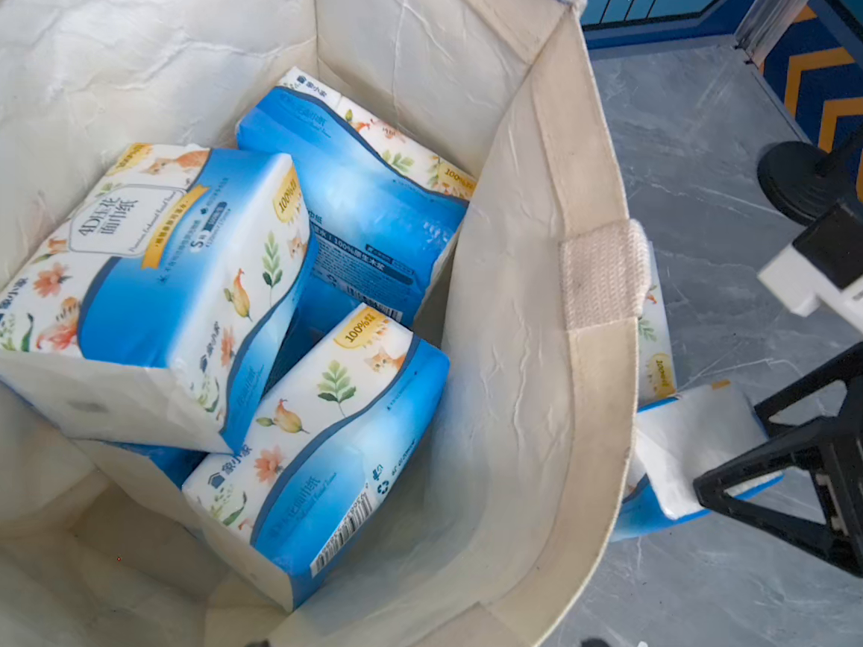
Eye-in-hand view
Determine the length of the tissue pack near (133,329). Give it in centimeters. 15.8 centimeters
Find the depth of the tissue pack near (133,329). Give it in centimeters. 18.5 centimeters
